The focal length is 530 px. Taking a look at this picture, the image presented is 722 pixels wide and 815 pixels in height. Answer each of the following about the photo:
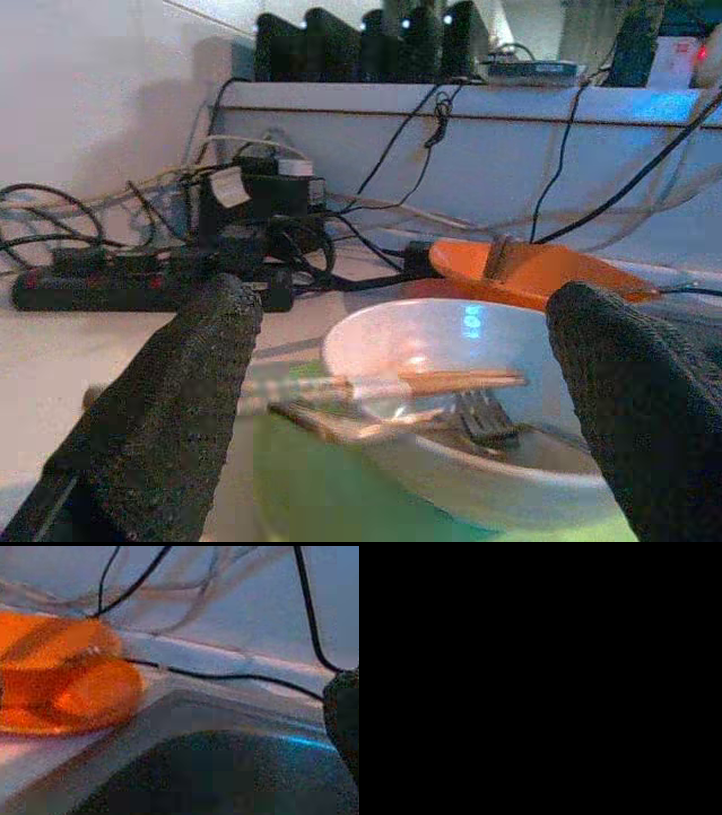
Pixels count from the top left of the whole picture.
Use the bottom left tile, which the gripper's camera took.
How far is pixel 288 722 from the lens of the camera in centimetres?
49.4

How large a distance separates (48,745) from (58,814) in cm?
8.8

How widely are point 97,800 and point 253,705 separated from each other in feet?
0.72

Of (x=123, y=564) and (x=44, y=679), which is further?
(x=123, y=564)

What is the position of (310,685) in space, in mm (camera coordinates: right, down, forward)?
(129, 4, 535)

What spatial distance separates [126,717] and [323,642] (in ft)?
0.69

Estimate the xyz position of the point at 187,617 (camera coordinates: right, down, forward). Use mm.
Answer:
(7, -69, 574)

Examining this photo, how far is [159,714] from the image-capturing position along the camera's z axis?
1.555 feet

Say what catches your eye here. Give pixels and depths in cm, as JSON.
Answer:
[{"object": "orange plate", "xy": [65, 700], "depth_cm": 45.5}]

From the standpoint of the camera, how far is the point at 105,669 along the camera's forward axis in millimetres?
499

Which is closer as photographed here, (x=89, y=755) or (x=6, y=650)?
(x=89, y=755)

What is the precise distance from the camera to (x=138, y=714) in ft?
1.53

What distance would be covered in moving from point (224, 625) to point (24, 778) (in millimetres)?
294

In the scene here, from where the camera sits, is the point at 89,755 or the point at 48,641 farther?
the point at 48,641

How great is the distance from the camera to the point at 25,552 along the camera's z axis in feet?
2.06

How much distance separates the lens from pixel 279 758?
472 millimetres

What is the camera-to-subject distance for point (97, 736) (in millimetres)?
415

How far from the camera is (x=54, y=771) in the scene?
35.3 cm
